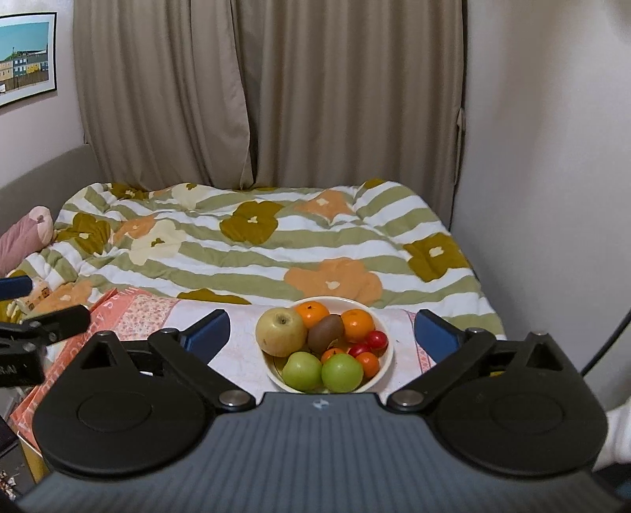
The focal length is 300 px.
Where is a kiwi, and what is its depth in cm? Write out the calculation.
Position in the image: (325, 332)
Edges: (308, 348), (342, 319)
Apparent size = √((342 - 308)² + (348 - 319)²) = 45 px
True size ≈ 6.3 cm
Depth = focal length × true size / apparent size = 300 × 6.3 / 45 = 42.0 cm
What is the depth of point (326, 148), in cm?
141.8
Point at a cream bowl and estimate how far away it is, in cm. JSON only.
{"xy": [390, 351], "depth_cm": 39.9}
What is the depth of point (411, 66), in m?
1.164
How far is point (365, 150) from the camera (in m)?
1.409
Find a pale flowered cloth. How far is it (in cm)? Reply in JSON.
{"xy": [240, 354], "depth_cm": 43.3}
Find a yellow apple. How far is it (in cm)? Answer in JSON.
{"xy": [280, 330], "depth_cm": 37.7}
